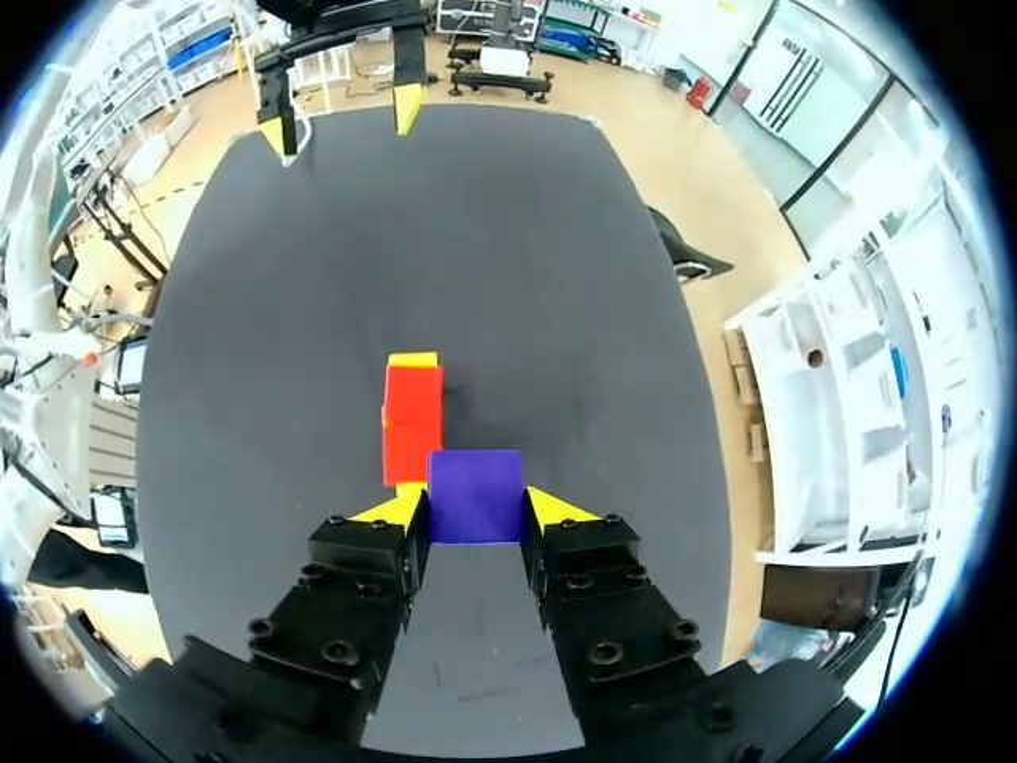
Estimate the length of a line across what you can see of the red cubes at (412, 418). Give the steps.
Real span ≈ 3.0 cm
Endpoints: (382, 418), (442, 418)
Apparent span = 442 - 382 = 60 px
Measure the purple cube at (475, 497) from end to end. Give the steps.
Real span ≈ 3.5 cm
Endpoints: (428, 497), (522, 497)
Apparent span = 522 - 428 = 94 px
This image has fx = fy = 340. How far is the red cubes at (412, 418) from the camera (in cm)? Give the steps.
Distance from the camera = focal length * real span / apparent span = 340 * 3.0 / 60 = 17.0 cm
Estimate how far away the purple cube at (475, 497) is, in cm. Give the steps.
Distance from the camera = focal length * real span / apparent span = 340 * 3.5 / 94 = 12.7 cm
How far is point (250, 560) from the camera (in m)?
0.212
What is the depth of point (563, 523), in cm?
9.6
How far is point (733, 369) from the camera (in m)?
1.300
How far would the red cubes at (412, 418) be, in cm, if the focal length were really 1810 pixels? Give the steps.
Distance from the camera = focal length * real span / apparent span = 1810 * 3.0 / 60 = 90.5 cm
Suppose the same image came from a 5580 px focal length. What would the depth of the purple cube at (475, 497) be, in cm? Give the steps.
Distance from the camera = focal length * real span / apparent span = 5580 * 3.5 / 94 = 207.8 cm
